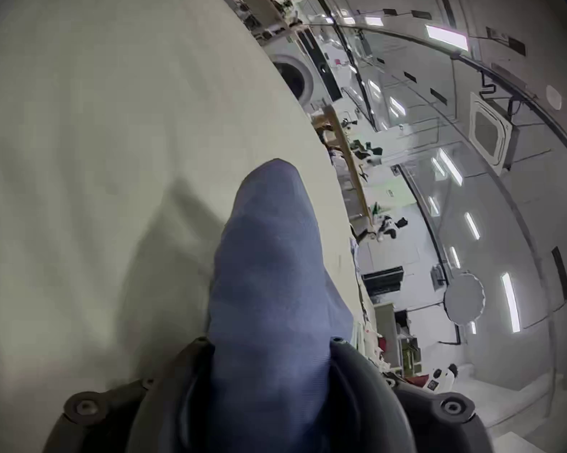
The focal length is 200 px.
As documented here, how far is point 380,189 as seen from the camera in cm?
525.9

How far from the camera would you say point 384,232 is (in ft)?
12.873

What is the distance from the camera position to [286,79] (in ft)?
3.949

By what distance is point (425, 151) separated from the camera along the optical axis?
5853 millimetres

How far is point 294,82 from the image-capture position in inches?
48.10

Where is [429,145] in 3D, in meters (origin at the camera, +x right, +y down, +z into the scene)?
(5.088, -2.862, 5.686)

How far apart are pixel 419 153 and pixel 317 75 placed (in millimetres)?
6828

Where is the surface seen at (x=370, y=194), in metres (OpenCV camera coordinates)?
(2.373, -0.902, 5.270)

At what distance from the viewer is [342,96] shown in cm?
128.8

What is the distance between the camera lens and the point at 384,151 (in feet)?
20.228

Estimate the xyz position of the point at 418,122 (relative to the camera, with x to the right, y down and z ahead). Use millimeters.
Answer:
(4675, -3614, 5560)

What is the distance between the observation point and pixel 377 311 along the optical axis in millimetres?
3130

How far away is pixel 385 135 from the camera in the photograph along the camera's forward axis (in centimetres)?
607.7
